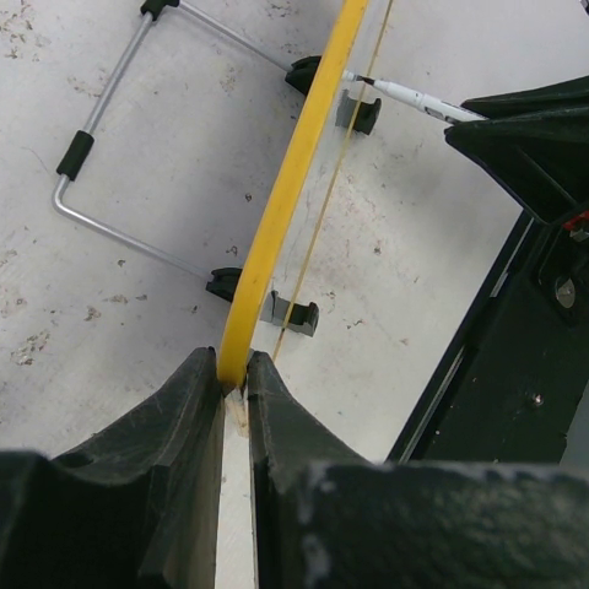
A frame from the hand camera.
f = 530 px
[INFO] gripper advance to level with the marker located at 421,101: 7.9 inches
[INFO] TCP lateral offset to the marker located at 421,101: 4.0 inches right
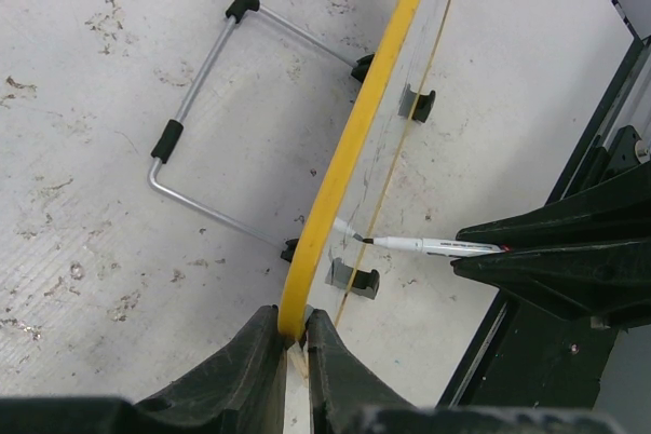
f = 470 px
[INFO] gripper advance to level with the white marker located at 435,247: 4.1 inches
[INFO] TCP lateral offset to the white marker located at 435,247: 3.1 inches right
